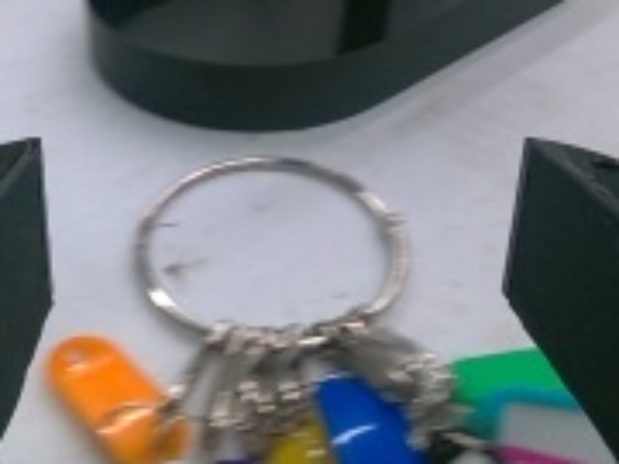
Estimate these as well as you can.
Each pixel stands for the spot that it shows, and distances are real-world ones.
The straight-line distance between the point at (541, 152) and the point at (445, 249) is fourteen centimetres.
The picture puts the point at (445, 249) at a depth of twenty-five centimetres.
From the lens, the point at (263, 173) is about twenty-seven centimetres away.
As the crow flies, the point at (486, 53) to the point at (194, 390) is twenty-two centimetres.
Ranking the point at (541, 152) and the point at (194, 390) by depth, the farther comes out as the point at (194, 390).
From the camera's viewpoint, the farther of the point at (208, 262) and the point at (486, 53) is the point at (486, 53).
